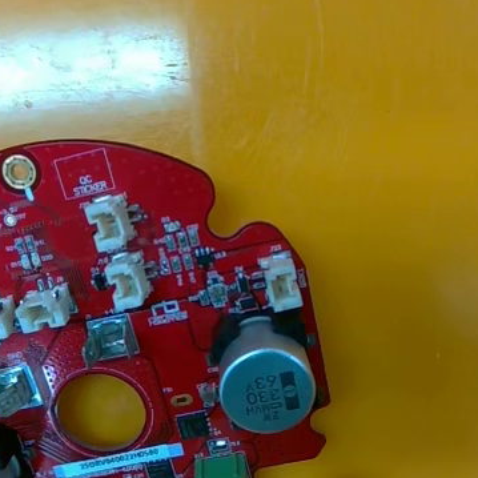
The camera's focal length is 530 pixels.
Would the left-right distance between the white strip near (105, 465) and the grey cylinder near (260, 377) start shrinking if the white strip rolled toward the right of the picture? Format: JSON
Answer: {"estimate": "yes"}
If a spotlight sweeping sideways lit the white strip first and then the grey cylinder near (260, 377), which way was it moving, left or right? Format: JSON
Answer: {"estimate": "right"}
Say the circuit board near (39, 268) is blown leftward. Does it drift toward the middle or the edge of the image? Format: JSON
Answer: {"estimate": "the edge"}
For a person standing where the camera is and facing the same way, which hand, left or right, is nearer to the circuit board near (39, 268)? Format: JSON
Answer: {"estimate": "left"}
